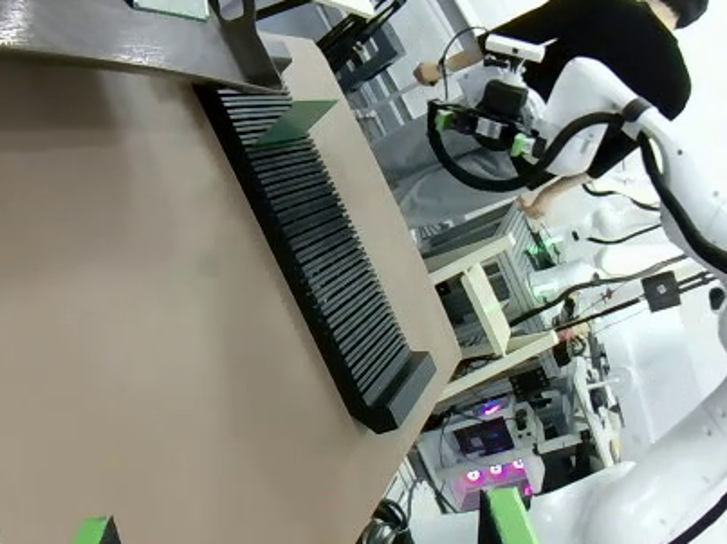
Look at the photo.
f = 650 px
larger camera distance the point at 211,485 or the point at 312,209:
the point at 312,209
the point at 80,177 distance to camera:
48.6 cm
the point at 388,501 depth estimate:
92.0 cm
